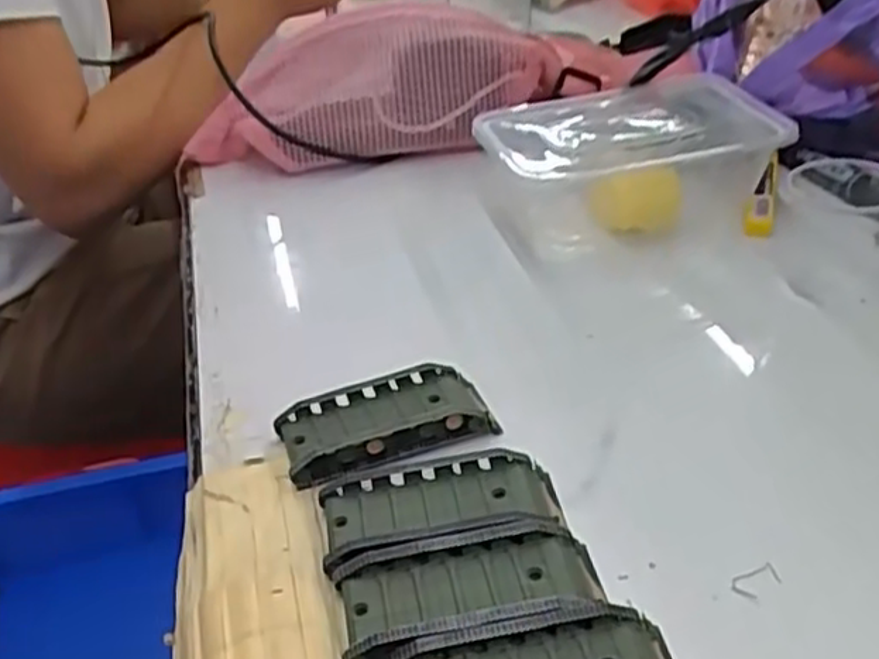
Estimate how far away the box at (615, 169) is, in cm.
55.7
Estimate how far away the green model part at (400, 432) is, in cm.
41.4
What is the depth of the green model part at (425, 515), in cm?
36.7
